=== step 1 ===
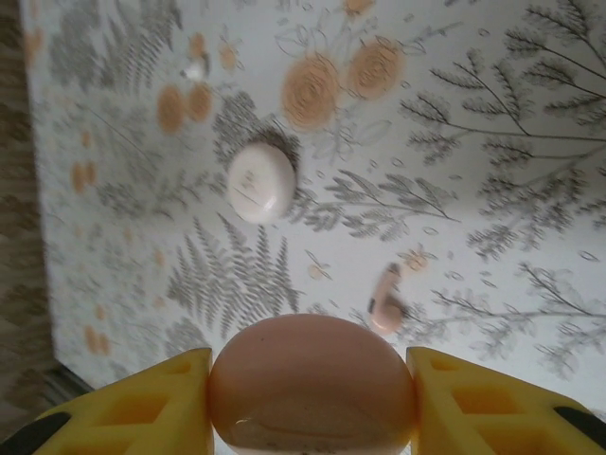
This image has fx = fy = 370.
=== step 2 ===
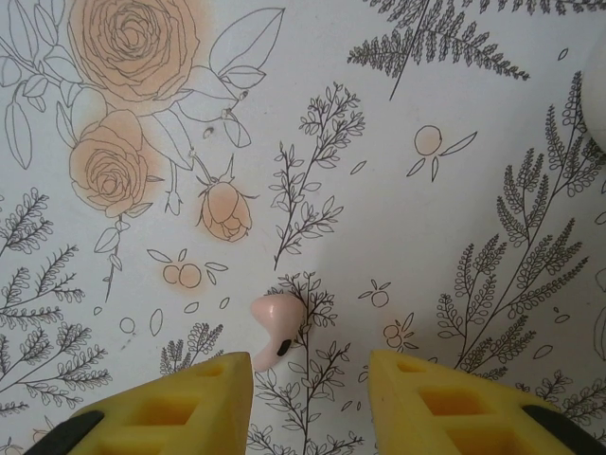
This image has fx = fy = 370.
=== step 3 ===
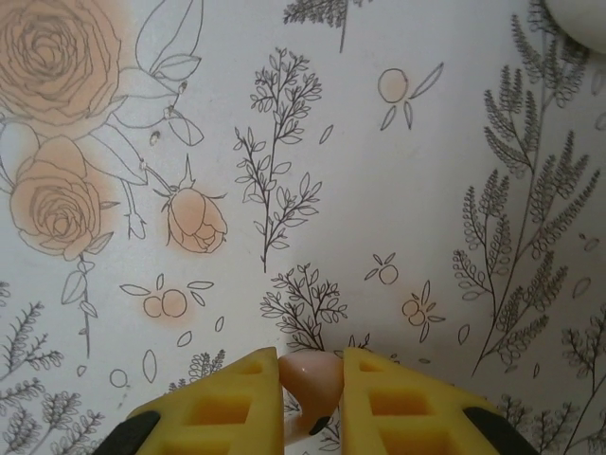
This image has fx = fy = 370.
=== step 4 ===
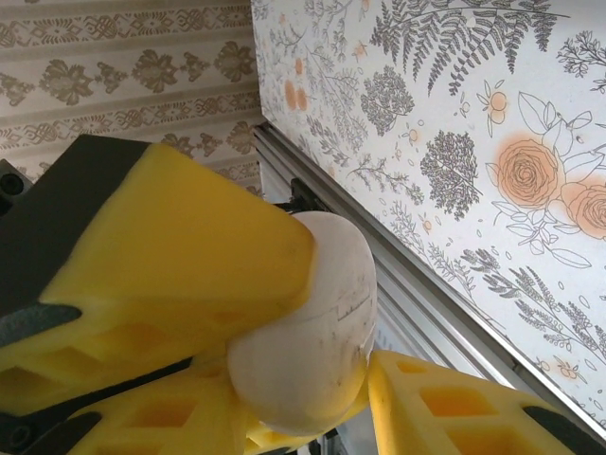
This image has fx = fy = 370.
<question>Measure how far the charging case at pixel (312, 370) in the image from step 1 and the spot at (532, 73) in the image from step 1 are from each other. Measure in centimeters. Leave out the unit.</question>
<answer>14.3</answer>
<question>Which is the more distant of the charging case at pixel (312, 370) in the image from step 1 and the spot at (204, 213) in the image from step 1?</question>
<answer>spot at (204, 213) in the image from step 1</answer>
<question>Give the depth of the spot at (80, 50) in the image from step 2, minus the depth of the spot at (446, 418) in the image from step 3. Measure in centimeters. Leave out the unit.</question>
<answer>4.8</answer>
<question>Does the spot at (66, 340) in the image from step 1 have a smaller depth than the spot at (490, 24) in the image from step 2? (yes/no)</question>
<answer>No</answer>
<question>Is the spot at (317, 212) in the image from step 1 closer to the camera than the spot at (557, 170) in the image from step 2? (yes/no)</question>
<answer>No</answer>
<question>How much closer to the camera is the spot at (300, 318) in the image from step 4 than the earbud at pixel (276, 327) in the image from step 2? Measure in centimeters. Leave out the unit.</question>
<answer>4.8</answer>
